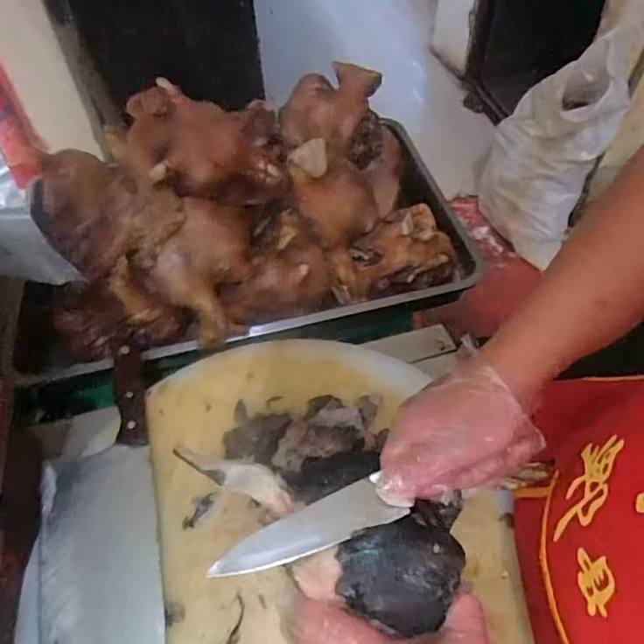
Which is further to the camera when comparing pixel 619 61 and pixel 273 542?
pixel 619 61

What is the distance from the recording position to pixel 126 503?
498mm

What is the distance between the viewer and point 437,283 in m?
0.669

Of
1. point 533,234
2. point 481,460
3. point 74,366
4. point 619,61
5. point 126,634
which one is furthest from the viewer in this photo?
point 533,234

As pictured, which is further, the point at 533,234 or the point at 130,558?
the point at 533,234

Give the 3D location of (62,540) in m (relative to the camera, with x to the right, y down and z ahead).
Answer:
(-0.225, 0.190, 0.476)

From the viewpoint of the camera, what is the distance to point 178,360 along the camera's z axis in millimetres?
644

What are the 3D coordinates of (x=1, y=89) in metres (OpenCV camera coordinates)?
(-1.005, -0.728, 1.717)

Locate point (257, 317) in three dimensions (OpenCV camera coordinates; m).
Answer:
(-0.079, -0.006, 0.671)

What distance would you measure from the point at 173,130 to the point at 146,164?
47 millimetres

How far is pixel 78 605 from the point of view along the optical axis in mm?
447

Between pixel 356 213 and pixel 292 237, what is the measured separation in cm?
8.9

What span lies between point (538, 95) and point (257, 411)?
4.326ft

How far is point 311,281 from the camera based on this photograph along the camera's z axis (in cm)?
65.3

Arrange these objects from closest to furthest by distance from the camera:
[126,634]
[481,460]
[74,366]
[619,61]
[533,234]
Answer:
[481,460]
[126,634]
[74,366]
[619,61]
[533,234]

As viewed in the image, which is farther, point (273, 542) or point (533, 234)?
point (533, 234)

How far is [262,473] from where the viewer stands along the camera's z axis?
15.87 inches

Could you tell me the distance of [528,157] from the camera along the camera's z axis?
1570 millimetres

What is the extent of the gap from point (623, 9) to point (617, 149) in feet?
1.301

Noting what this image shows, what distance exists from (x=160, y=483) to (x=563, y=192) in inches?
56.62

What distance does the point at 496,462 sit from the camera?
35.8cm

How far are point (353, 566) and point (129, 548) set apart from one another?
0.236 meters

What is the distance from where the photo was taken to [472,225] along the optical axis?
183.0cm
